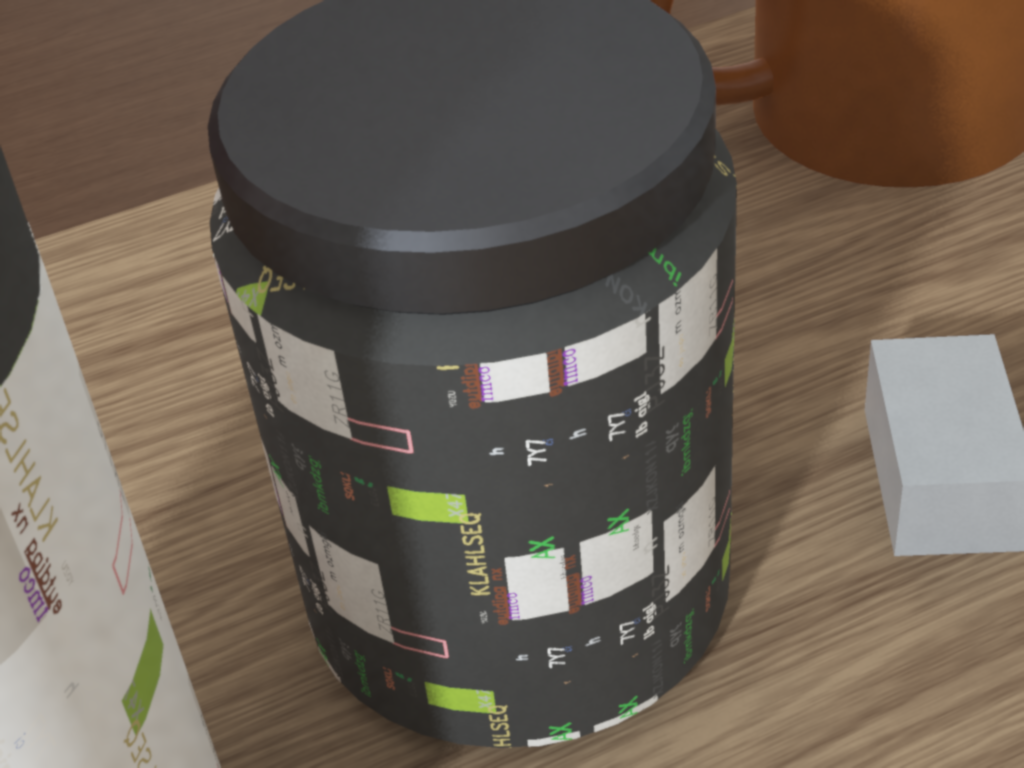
how far apart the jar at pixel (488,349) and the block at pixel (946,445) About 5.1 inches
Tell me the distance between the camera and the block at pixel (946,445). About 12.7 inches
Find the distance between the surface at (405,262) and the camera. About 8.8 inches
what is distance of the jar at pixel (488,349) to the camera About 9.1 inches
camera to the surface at (538,550) distance pls About 10.2 inches
